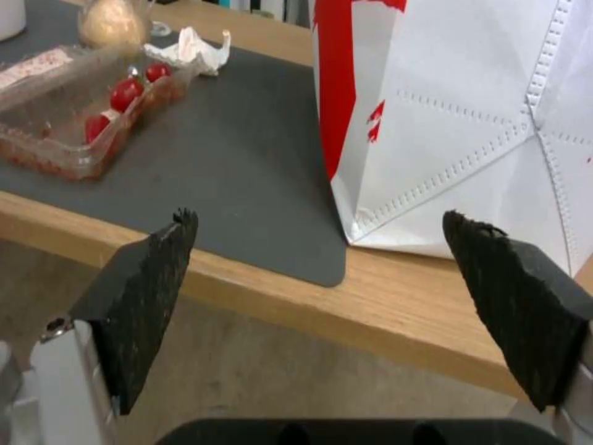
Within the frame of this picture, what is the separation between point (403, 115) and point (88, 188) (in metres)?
0.245

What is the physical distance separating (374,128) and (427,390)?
1047 millimetres

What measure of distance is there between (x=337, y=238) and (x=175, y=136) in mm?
187

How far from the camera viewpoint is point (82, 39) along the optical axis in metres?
0.408

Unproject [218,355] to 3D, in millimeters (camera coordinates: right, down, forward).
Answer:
(-258, 329, 994)

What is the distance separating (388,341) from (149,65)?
394mm

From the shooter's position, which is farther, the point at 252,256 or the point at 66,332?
the point at 252,256

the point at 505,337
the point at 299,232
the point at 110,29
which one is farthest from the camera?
the point at 110,29

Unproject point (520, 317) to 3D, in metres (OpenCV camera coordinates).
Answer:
(0.064, 0.020, 0.085)

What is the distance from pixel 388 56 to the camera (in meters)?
0.191

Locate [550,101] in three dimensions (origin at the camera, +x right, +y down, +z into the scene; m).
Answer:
(0.161, -0.058, 0.189)

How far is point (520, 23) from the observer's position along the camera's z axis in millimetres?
175

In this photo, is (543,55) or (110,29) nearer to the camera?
(543,55)

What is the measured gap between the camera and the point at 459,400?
3.424 ft

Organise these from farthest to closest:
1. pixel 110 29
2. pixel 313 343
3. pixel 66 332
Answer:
pixel 313 343 → pixel 110 29 → pixel 66 332

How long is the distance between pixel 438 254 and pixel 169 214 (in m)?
0.216

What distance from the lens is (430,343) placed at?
0.206 meters

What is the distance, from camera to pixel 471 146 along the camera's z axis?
0.204 m

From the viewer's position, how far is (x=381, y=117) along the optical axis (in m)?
0.206

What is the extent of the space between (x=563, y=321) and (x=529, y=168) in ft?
0.563

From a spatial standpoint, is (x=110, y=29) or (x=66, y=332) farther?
(x=110, y=29)

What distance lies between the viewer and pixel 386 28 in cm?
18.8

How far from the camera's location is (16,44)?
0.386m
